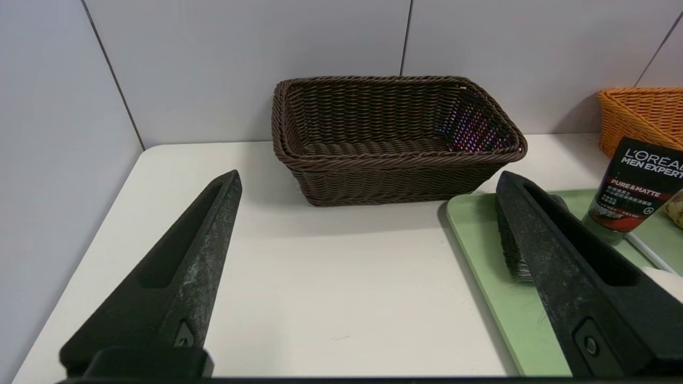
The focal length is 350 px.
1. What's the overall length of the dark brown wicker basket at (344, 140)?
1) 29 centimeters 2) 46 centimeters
1) 29 centimeters
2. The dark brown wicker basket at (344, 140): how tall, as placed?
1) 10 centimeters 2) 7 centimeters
1) 10 centimeters
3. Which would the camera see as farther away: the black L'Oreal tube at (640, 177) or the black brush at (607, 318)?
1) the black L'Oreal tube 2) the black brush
1) the black L'Oreal tube
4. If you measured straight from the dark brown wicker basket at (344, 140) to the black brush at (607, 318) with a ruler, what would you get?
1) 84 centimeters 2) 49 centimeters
2) 49 centimeters
